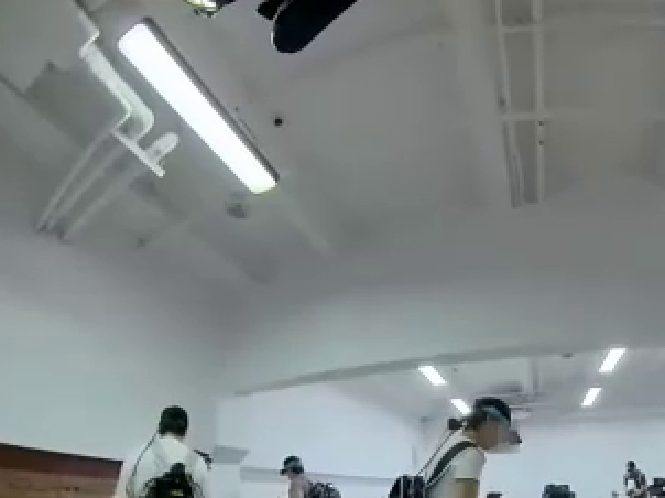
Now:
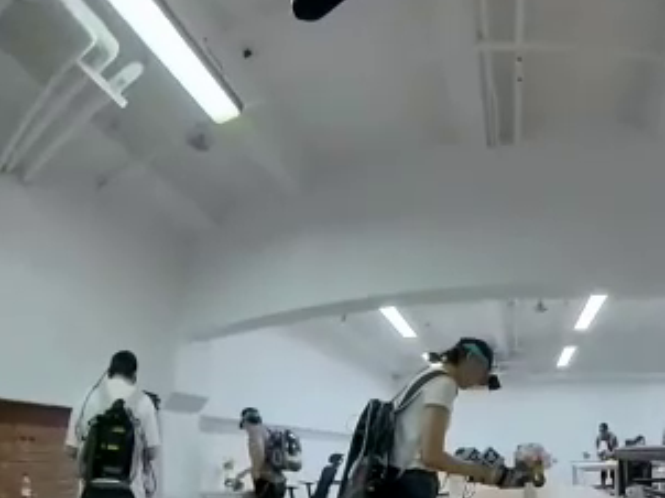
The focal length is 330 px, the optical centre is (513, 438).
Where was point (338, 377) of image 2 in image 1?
[370, 423]
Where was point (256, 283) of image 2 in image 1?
[295, 342]
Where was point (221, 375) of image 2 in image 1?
[261, 426]
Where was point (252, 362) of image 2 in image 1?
[289, 413]
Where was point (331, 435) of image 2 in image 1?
[365, 480]
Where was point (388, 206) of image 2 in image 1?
[420, 268]
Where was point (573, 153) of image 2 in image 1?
[593, 209]
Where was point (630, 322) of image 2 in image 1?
[654, 362]
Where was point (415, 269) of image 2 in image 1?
[449, 331]
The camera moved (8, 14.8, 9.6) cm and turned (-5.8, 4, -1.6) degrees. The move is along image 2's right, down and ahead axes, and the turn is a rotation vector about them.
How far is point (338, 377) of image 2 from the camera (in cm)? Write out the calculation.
In image 1: (370, 423)
Lens distortion: too large to triangulate
Depth by eye ≈ 477.5 cm
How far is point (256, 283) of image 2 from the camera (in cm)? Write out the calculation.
In image 1: (295, 342)
Lens distortion: too large to triangulate
Depth by eye ≈ 211.4 cm
